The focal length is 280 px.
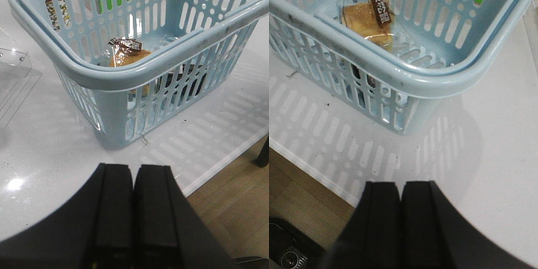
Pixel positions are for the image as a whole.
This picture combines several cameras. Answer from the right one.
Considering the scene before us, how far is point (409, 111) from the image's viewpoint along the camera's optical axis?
29.6 centimetres

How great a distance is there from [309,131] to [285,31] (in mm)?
134

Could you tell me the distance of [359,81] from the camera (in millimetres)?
300

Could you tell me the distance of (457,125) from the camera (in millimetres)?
411

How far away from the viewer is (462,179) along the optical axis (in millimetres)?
381

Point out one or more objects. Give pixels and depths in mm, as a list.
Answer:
- basket (403, 73): 208 mm

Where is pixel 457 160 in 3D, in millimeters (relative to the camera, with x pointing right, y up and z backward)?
(76, -36, -390)

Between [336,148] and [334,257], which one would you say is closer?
[334,257]

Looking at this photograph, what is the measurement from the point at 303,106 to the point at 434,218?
1.140 ft

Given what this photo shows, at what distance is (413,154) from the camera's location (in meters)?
0.39

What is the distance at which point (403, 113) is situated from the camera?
315mm

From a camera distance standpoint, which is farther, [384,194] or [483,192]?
[483,192]

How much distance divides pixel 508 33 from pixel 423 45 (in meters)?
0.23

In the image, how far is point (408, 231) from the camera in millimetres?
85

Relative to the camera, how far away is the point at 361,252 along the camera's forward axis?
75 millimetres

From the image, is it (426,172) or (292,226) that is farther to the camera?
(292,226)

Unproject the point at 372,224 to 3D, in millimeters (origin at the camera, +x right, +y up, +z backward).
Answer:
(-10, -28, -86)

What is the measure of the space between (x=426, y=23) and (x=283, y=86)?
0.781 feet
